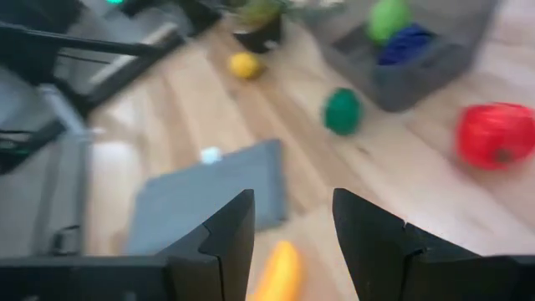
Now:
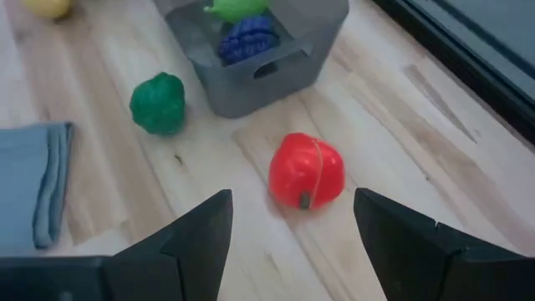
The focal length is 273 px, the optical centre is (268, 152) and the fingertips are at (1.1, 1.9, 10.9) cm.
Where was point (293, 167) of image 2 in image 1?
[483, 129]
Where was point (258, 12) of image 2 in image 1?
[406, 25]
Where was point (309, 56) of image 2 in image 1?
[462, 46]
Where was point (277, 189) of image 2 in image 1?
[468, 152]
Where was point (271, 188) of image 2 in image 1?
[460, 154]
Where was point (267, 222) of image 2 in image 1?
[459, 190]
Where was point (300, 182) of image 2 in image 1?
[493, 140]
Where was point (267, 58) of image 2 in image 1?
[427, 53]
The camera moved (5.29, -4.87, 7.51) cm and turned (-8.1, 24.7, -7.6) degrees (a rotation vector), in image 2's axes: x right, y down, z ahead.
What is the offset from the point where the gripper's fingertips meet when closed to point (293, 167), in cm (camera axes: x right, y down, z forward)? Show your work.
Match in image 1: (483, 129)
Lens distortion: small
With the camera's turn undone = (483, 129) rotated by (8.1, -24.7, 7.6) degrees = (339, 114)
Parallax in y = 114 - 167 = -53 px
Pixels from centre = 114 - 152 = -38 px
Depth = (focal length * move down - pixels from centre * move ahead) / parallax = (273 * (-4.87) - (-38) * 7.51) / (-53) = (-1329.51 - (-285.38)) / (-53) = -1044.13 / (-53) = 19.7 cm
Right of the camera = (x - centre x) * depth / focal length = (293 - 268) * 19.7 / 273 = 1.8 cm
Down from the camera = (y - centre y) * depth / focal length = (167 - 152) * 19.7 / 273 = 1.1 cm
From the fingertips = (right, down, depth) - fingertips = (1.8, 1.1, 19.7) - (1.1, 1.9, 10.9) = (0.7, -0.8, 8.8) cm
Between the fingers? no
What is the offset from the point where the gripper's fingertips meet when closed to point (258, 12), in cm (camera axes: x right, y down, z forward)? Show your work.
Match in image 1: (406, 25)
Lens distortion: small
With the camera's turn undone = (406, 25) rotated by (8.1, -24.7, 7.6) degrees = (299, 5)
Parallax in x = 299 - 258 = 41 px
Pixels from centre = 299 - 268 = 31 px
Depth = (focal length * move right - pixels from centre * move ahead) / parallax = (273 * 5.29 - 31 * 7.51) / 41 = (1444.17 - 232.81) / 41 = 1211.36 / 41 = 29.5 cm
Right of the camera = (x - centre x) * depth / focal length = (258 - 268) * 29.5 / 273 = -1.1 cm
Down from the camera = (y - centre y) * depth / focal length = (12 - 152) * 29.5 / 273 = -15.1 cm
From the fingertips = (right, down, depth) - fingertips = (-1.1, -15.1, 29.5) - (1.1, 1.9, 10.9) = (-2.2, -17.0, 18.6) cm
Between the fingers? no
